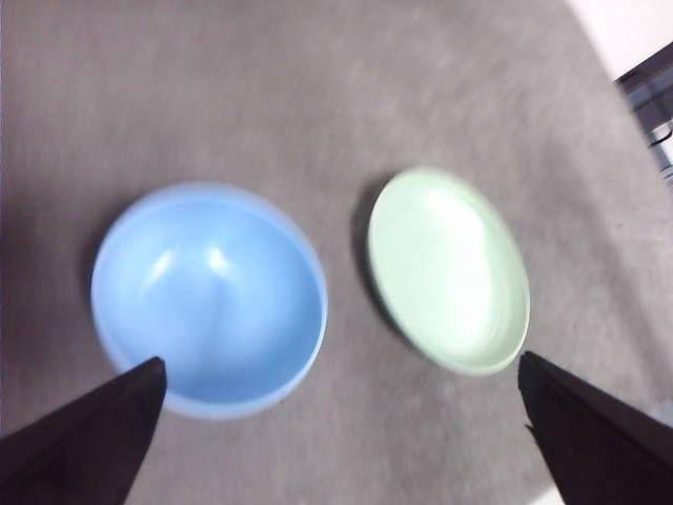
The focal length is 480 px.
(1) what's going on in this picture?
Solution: a blue bowl and a shallow pale green dish are sitting on a greyish brown surface, with dark gripper fingers poking in at the bottom corners.
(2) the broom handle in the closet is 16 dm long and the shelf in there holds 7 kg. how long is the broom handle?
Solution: the broom handle is 16 dm long.
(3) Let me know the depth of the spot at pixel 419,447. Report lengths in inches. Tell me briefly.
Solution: It's roughly 14.9 inches from the lens.
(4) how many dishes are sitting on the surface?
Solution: two dishes
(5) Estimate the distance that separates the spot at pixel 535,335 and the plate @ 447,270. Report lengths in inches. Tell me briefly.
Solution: Best guess: 5.5 inches.
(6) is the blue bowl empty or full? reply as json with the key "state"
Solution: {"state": "empty"}
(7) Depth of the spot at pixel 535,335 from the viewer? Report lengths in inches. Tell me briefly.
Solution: The depth is 20.4 inches.
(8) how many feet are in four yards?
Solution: there are 12 feet in four yards.
